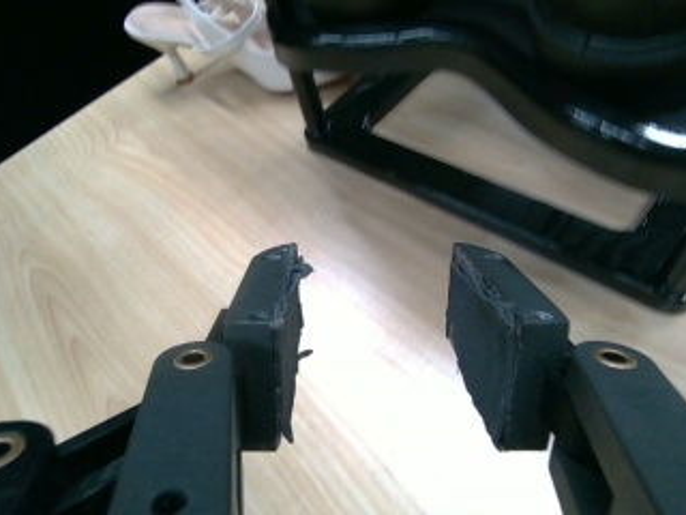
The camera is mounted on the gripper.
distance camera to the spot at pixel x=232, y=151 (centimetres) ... 38.1
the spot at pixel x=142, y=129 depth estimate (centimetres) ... 43.0
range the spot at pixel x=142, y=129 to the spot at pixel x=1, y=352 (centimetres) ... 22.3
